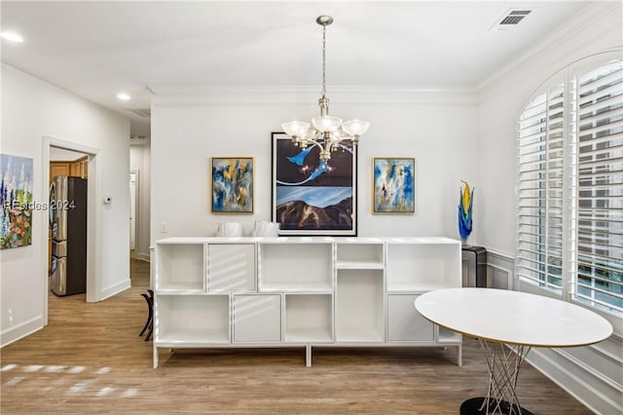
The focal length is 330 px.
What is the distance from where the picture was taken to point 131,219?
26.5 ft

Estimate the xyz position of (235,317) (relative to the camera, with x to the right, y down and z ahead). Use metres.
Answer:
(-0.66, 0.95, 2.87)

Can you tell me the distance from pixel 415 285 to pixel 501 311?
3.35 feet

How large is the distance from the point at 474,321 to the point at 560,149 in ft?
5.40

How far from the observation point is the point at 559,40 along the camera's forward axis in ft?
8.71

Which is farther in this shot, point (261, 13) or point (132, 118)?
point (132, 118)

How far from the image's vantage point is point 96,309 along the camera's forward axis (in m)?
4.42

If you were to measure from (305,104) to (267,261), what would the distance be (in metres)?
2.02

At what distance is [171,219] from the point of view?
13.2ft

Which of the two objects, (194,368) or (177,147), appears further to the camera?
(177,147)

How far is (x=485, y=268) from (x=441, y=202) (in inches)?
35.4

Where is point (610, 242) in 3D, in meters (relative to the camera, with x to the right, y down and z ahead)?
(1.98, 0.23, 2.18)

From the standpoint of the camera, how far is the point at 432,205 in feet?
13.2

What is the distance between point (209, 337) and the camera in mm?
2918

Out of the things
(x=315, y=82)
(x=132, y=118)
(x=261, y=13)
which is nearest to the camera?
(x=261, y=13)

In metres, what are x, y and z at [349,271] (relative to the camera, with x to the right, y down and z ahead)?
(0.36, 0.60, 3.12)

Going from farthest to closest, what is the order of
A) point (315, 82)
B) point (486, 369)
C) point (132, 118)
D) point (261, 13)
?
point (132, 118) > point (315, 82) > point (486, 369) > point (261, 13)

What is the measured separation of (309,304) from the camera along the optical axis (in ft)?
10.2

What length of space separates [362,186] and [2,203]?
377 centimetres

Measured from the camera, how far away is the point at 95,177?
4707 millimetres

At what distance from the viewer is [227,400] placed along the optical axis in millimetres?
2389

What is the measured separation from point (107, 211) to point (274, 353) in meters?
3.48
